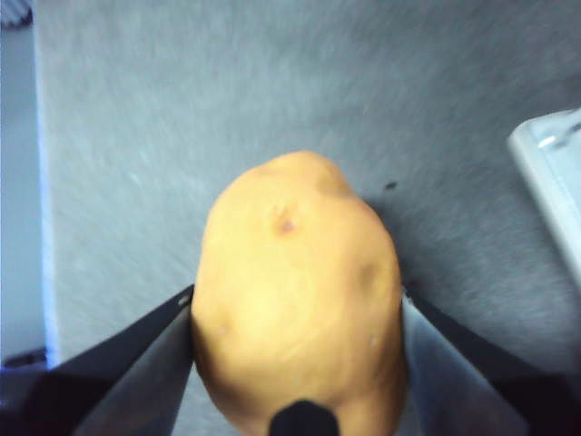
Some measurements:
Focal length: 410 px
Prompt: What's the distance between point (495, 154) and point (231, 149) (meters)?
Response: The actual distance between point (495, 154) and point (231, 149) is close to 0.115 metres.

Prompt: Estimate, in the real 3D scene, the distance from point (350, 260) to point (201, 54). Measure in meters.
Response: In the real scene, point (350, 260) and point (201, 54) are separated by 0.155 metres, point to point.

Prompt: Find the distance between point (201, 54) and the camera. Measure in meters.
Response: In this image, the depth of point (201, 54) is roughly 0.206 metres.

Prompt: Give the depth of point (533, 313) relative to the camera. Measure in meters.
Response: Seen from the camera, point (533, 313) lies at a depth of 0.153 metres.

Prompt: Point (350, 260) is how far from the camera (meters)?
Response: The picture puts point (350, 260) at a depth of 0.098 metres.

